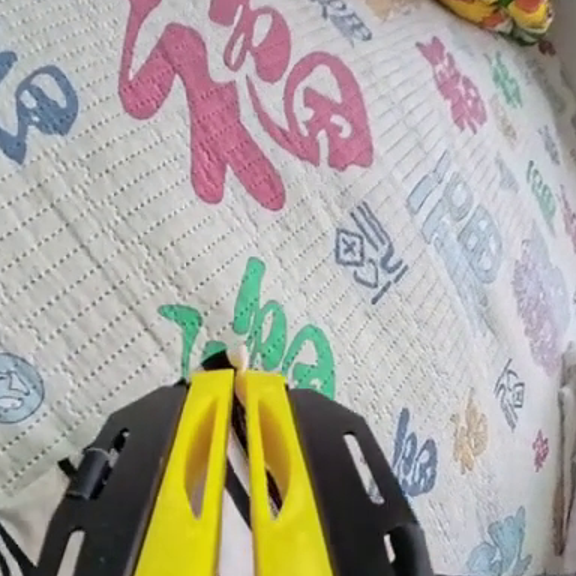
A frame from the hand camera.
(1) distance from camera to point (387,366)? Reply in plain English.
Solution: Point (387,366) has a depth from the camera of 29.8 cm.
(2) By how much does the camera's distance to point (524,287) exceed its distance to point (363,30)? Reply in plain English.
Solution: Along the optical axis, point (524,287) is offset behind point (363,30) by 7.8 cm.
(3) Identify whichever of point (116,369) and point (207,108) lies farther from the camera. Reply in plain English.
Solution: Checking point (116,369) against point (207,108), the farther from the camera turns out to be point (207,108).
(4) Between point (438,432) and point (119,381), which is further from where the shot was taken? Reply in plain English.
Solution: Between point (438,432) and point (119,381), the one that lies farther from the camera is point (438,432).
